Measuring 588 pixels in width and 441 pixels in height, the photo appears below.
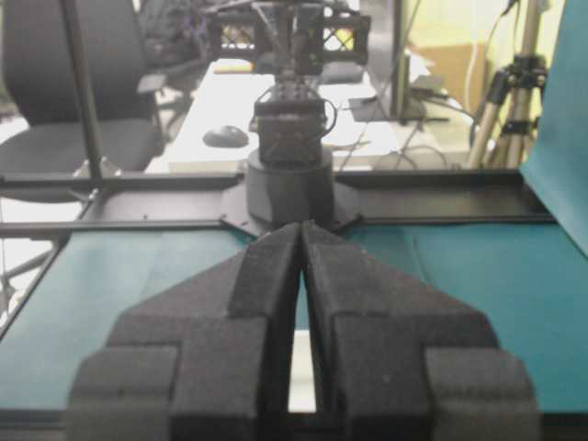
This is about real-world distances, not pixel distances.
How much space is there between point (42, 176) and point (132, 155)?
2.197ft

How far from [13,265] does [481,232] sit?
610mm

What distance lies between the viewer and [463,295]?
657 mm

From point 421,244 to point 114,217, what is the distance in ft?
1.363

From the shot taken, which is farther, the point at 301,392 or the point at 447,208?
the point at 447,208

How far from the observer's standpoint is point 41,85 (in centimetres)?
174.4

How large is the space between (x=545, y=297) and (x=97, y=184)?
2.104 ft

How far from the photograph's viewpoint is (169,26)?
2.737 m

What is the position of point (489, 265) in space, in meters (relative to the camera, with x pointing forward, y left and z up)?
(0.708, -0.236, -0.043)

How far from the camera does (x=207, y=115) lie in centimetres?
130.9

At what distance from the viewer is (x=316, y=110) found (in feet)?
2.410

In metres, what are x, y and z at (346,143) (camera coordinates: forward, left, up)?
(1.118, -0.106, 0.159)

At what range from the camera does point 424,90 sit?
4.445 ft

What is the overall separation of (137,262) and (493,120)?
2.153ft

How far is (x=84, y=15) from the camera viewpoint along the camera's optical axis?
5.686ft

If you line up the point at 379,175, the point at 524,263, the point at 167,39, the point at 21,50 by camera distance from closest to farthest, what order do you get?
the point at 524,263 → the point at 379,175 → the point at 21,50 → the point at 167,39

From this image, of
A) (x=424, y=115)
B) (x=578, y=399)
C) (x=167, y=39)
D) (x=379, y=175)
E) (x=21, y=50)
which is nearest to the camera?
(x=578, y=399)

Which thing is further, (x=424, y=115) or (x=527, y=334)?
(x=424, y=115)

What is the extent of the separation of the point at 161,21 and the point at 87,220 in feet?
7.156

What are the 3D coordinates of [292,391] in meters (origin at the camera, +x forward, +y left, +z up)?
(0.526, -0.002, -0.144)

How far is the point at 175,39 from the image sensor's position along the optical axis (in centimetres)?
273.0

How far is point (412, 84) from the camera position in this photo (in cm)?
136.0

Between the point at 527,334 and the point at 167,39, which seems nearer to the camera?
the point at 527,334
